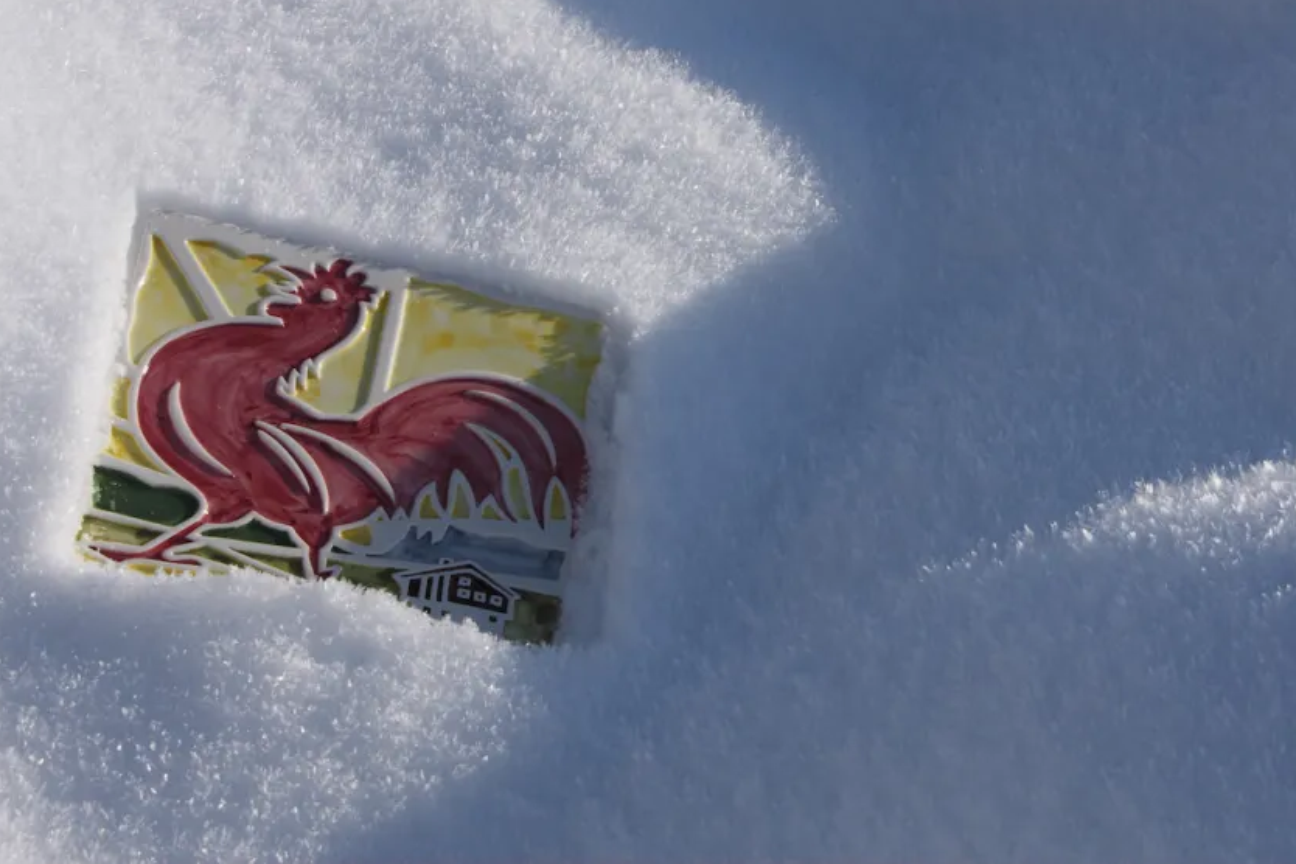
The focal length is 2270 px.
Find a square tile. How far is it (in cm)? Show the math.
Position in the image: (345, 429)
Opposite edges: (118, 373), (588, 485)
Size in the image = sqrt((588 - 118)^2 + (485 - 373)^2) = 483 px
Real size ≈ 10.3 cm
Distance = focal length * real size / size in the image = 2270 * 10.3 / 483 = 48.4 cm
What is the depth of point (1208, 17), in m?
0.52
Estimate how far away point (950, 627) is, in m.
0.44
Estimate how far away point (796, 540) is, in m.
0.47
